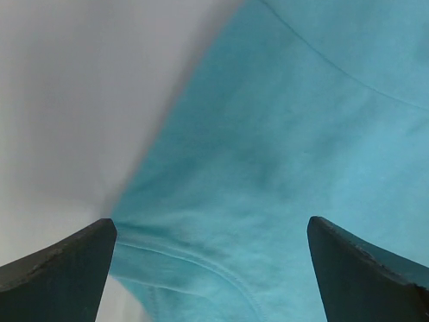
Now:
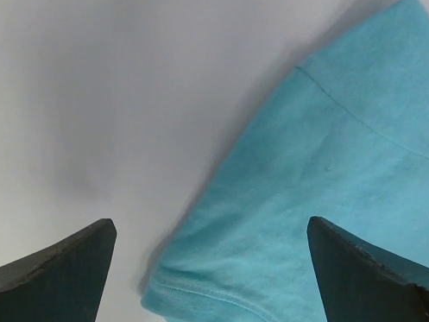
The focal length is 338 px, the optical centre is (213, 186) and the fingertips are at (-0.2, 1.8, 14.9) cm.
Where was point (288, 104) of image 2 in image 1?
[244, 35]
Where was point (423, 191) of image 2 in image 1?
[389, 135]
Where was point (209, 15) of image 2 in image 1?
out of view
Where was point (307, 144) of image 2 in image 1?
[265, 81]
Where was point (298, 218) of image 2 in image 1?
[259, 167]
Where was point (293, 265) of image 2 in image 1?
[256, 220]
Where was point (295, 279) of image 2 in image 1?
[259, 235]
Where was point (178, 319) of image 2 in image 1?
[131, 279]
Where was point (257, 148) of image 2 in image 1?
[212, 85]
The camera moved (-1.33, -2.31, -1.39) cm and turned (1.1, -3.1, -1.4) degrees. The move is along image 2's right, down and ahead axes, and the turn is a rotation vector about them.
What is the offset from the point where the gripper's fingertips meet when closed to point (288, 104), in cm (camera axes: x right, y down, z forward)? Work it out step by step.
In image 1: (244, 35)
Lens distortion: small
Corrected for the turn = (244, 35) rotated by (-1.1, 3.1, 1.4) degrees = (266, 43)
Shift in y = 43 - 104 = -61 px
Pixels from centre = 43 - 186 = -143 px
Depth = (focal length * move down - pixels from centre * move ahead) / shift = (338 * (-2.31) - (-143) * (-1.39)) / (-61) = (-780.78 - 198.77) / (-61) = -979.55 / (-61) = 16.1 cm
Right of the camera = (x - centre x) * depth / focal length = (288 - 213) * 16.1 / 338 = 3.6 cm
Down from the camera = (y - centre y) * depth / focal length = (104 - 186) * 16.1 / 338 = -3.9 cm
Offset = (right, down, depth) - fingertips = (3.6, -3.9, 16.1) - (-0.2, 1.8, 14.9) = (3.8, -5.7, 1.2) cm
Would closing now pinch that exact spot? no
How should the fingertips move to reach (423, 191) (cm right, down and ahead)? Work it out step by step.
In image 1: (389, 135)
Lens distortion: small
Corrected for the turn = (389, 135) rotated by (-1.1, 3.1, 1.4) degrees = (414, 145)
Shift in y = 145 - 191 = -46 px
Pixels from centre = 145 - 186 = -41 px
Depth = (focal length * move down - pixels from centre * move ahead) / shift = (338 * (-2.31) - (-41) * (-1.39)) / (-46) = (-780.78 - 56.99) / (-46) = -837.77 / (-46) = 18.2 cm
Right of the camera = (x - centre x) * depth / focal length = (423 - 213) * 18.2 / 338 = 11.3 cm
Down from the camera = (y - centre y) * depth / focal length = (191 - 186) * 18.2 / 338 = 0.3 cm
Offset = (right, down, depth) - fingertips = (11.3, 0.3, 18.2) - (-0.2, 1.8, 14.9) = (11.5, -1.5, 3.3) cm
Would closing now pinch that exact spot? no
